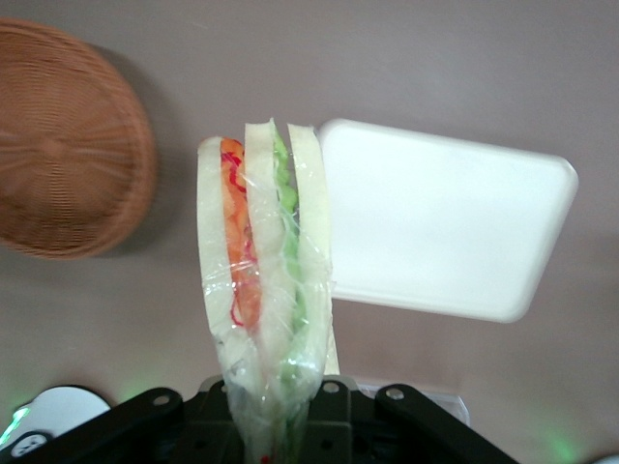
**Is the separation between the point at (563,210) and the camera under 730mm?**
Yes.

**Depth estimate for the basket, please. Answer NOT_FOUND if you can't see it.**
500mm.

**Compute the norm of the vector from the tray @ (445,217) to the point at (550,336). Answer NOT_FOUND if you can't see it.**
295mm.

**What is the Euclidean distance between the point at (54,367) and the point at (443,251)?**
673mm.

